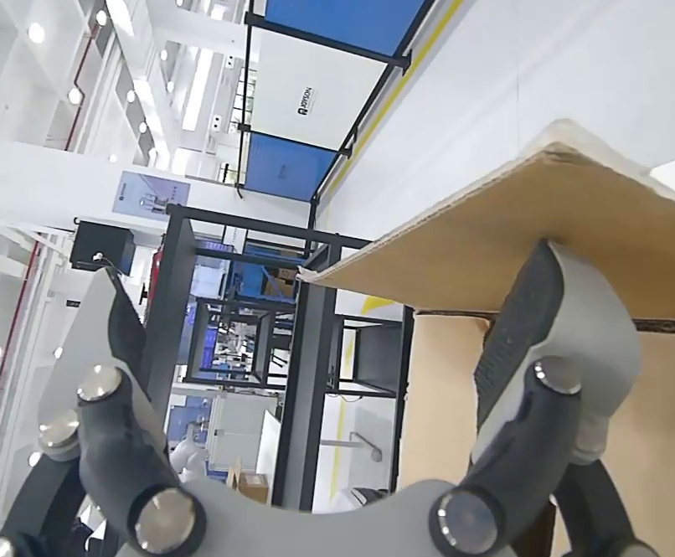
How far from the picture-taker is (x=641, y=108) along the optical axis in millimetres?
966

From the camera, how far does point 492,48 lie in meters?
1.672

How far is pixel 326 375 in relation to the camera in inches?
32.74

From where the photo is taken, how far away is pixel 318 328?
2.921 ft

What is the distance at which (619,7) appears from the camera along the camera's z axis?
1.034m

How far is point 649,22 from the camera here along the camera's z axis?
36.84 inches

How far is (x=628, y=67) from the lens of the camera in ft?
3.292

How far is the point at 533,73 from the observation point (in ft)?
4.581

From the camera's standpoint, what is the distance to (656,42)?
918 mm
